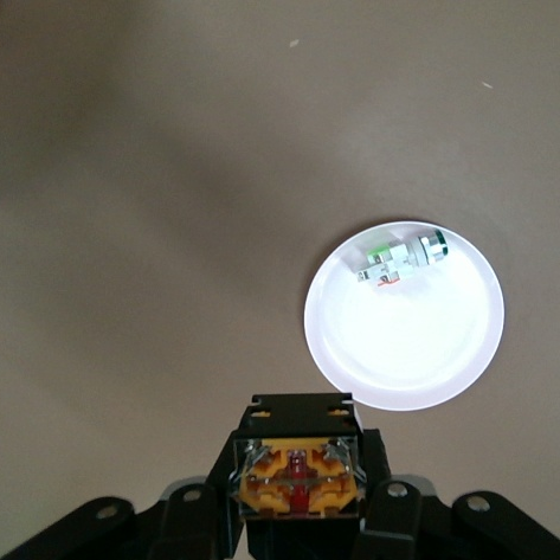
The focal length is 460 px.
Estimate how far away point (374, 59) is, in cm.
38.2
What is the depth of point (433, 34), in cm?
37.7
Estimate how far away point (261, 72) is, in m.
0.387
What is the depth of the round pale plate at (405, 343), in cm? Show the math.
True size ~ 18.3 cm
Edge pixels: (334, 385), (472, 247)
Size in pixels = sqrt((472 - 334)**2 + (385 - 247)**2) = 195 px
Distance from the camera = focal length * true size / size in pixels = 460 * 18.3 / 195 = 43.2 cm
